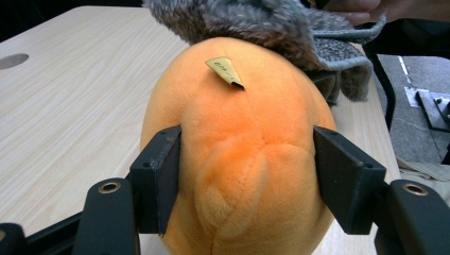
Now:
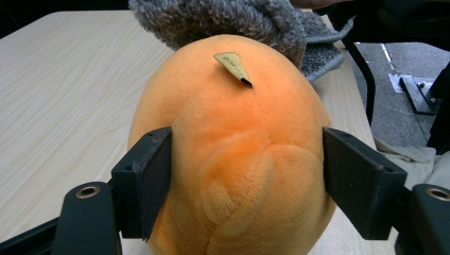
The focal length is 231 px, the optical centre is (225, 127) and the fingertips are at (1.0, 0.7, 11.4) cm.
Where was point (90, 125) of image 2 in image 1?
[113, 116]
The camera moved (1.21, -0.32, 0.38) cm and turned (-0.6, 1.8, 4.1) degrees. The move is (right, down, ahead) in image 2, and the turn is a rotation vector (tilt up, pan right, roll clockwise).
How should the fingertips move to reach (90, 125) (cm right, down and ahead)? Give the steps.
Same point in image 1: (113, 116)
Lens distortion: small
Without the rotation = (113, 116) rotated by (0.6, -1.8, -4.1) degrees = (103, 122)
Parallax in x = 103 − 90 = 13 px
Pixels from centre = 103 − 225 = -122 px
Depth = (focal length × move right − pixels from centre × move ahead) / parallax = (231 × 1.21 − (-122) × 0.38) / 13 = (279.51 − (-46.36)) / 13 = 325.87 / 13 = 25.1 cm
Right of the camera = (x − centre x) × depth / focal length = (90 − 225) × 25.1 / 231 = -14.7 cm
Down from the camera = (y − centre y) × depth / focal length = (125 − 127) × 25.1 / 231 = -0.2 cm
From the fingertips = (right, down, depth) − fingertips = (-14.7, -0.2, 25.1) − (1.0, 0.7, 11.4) = (-15.7, -0.9, 13.7) cm
Would closing now pinch that exact spot? no
